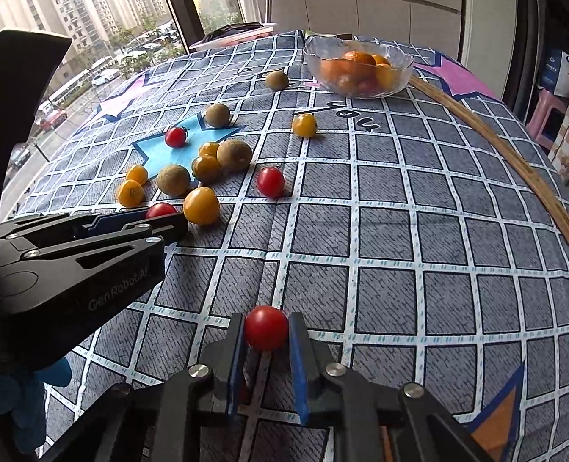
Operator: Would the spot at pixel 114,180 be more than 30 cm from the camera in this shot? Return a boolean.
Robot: false
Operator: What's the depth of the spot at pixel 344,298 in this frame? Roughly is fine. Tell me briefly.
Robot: Around 13 cm.
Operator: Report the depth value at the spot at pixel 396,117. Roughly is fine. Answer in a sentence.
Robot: The camera is 23 cm from the spot at pixel 396,117.
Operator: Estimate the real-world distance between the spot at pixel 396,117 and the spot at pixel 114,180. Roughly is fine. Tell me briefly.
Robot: Straight line: 29 cm.
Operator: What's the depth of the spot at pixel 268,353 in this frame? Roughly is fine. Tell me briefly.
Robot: About 12 cm from the camera.
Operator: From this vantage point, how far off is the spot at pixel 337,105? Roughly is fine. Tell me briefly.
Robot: Approximately 25 cm.
